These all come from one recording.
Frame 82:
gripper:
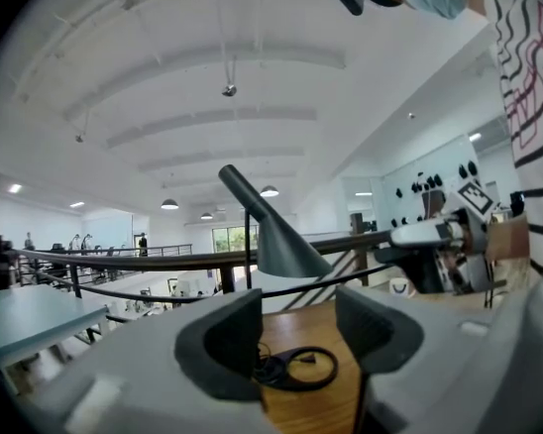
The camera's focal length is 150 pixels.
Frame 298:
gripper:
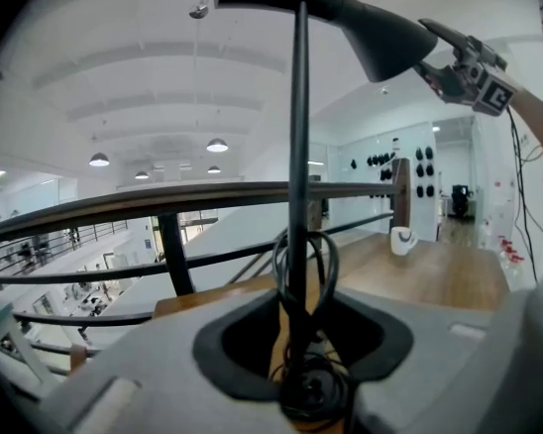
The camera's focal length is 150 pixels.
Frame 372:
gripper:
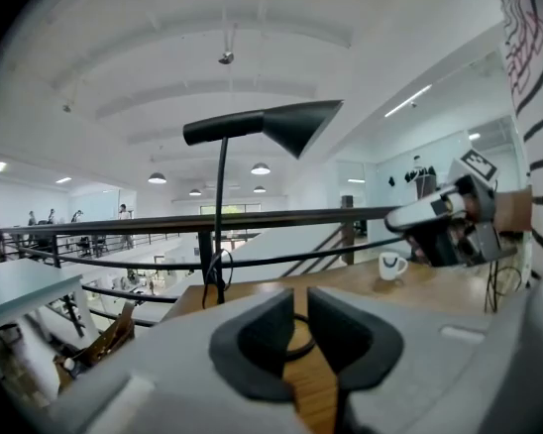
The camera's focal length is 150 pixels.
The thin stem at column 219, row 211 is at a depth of 0.29 m.
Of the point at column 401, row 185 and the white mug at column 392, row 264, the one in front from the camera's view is the white mug at column 392, row 264.
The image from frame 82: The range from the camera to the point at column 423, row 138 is 2.04 m.
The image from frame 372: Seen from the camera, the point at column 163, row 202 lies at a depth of 5.90 m.
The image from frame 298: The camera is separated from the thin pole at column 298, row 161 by 0.11 m.
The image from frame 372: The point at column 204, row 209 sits 7.59 m from the camera.
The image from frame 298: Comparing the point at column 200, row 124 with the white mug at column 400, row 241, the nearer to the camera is the white mug at column 400, row 241.
